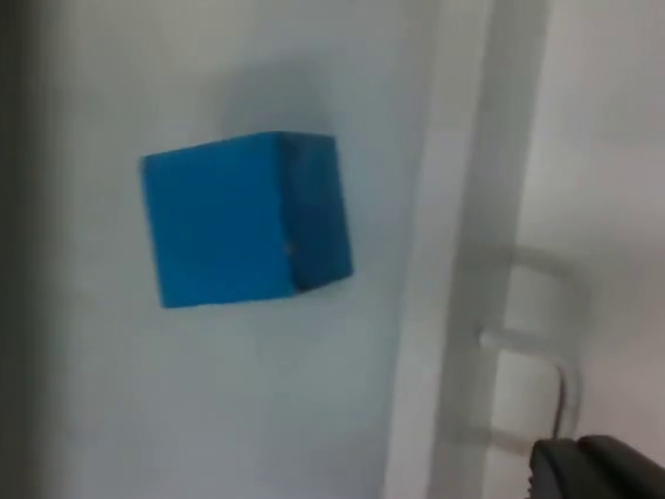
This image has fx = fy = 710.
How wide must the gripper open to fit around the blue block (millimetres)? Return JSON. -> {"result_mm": 69}
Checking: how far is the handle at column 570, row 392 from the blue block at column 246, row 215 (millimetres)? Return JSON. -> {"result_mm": 115}
